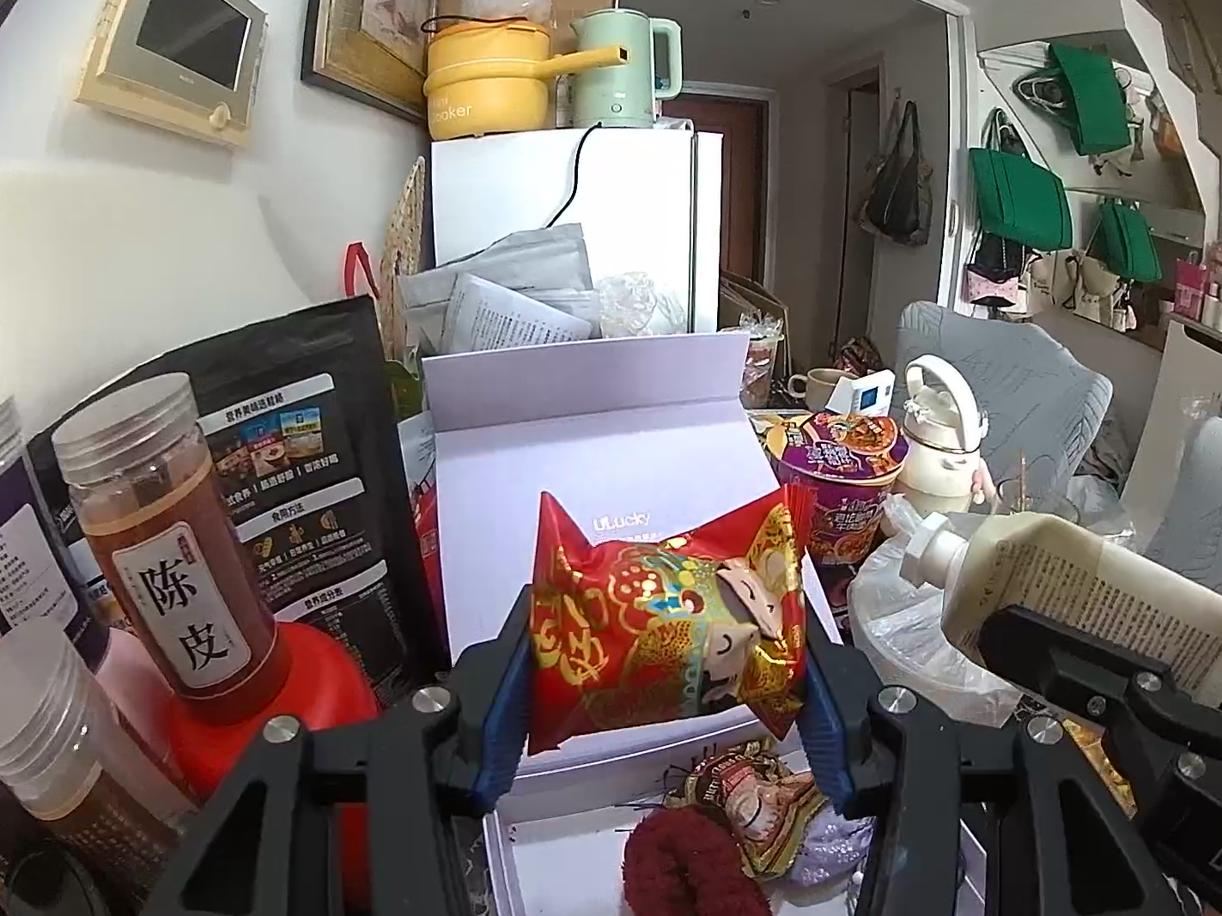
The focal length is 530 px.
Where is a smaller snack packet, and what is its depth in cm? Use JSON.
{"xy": [756, 808], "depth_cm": 20.7}
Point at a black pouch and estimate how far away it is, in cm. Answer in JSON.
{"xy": [300, 464], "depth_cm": 21.6}
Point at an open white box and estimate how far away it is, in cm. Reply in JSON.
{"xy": [592, 439], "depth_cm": 34.9}
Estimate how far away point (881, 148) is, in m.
1.909
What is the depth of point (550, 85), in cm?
75.2
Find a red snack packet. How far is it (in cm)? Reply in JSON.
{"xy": [661, 627], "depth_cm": 8.4}
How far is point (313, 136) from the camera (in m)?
0.455
